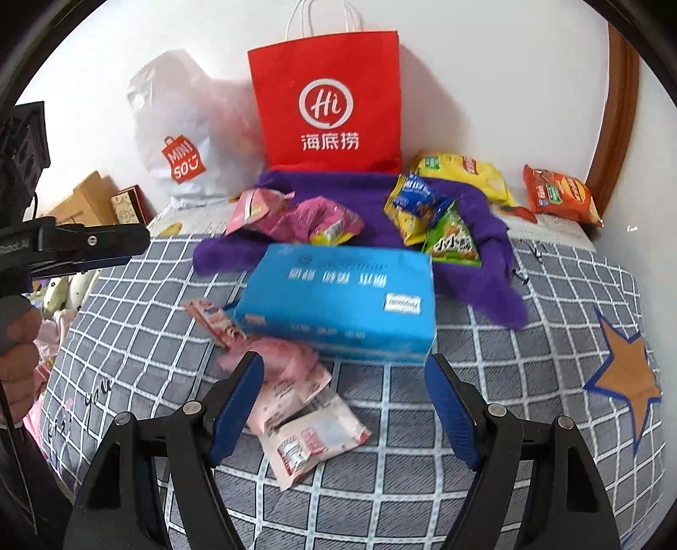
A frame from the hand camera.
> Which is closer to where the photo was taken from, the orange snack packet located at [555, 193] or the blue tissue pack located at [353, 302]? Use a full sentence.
For the orange snack packet located at [555, 193] versus the blue tissue pack located at [353, 302], closer to the camera is the blue tissue pack.
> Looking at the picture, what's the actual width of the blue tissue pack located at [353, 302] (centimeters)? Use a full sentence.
Edge to edge, the blue tissue pack located at [353, 302] spans 9.2 cm.
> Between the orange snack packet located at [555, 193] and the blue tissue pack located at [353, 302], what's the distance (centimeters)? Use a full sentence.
The distance from the orange snack packet located at [555, 193] to the blue tissue pack located at [353, 302] is 46.5 cm.
